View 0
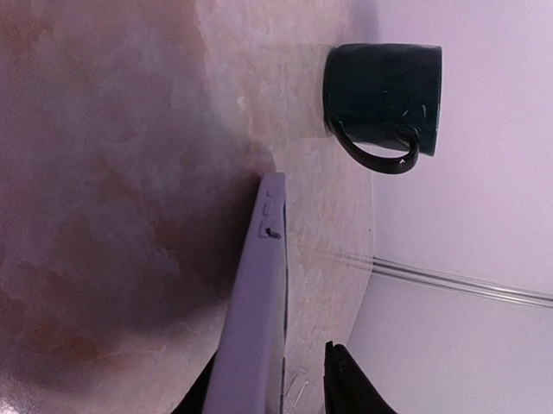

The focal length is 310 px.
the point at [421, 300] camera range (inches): 27.0
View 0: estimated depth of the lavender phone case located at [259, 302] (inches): 3.2
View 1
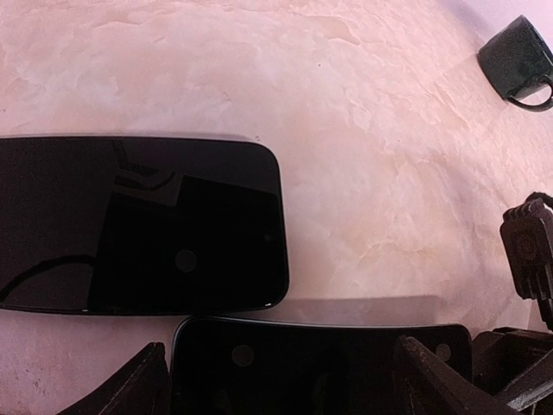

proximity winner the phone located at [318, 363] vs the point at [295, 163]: phone located at [318, 363]
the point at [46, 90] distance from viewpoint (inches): 4.4
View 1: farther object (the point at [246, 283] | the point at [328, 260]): point at [328, 260]
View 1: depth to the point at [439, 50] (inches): 9.9
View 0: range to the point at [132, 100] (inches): 3.2
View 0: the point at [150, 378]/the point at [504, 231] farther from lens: point at [504, 231]
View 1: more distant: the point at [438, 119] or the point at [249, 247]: point at [438, 119]
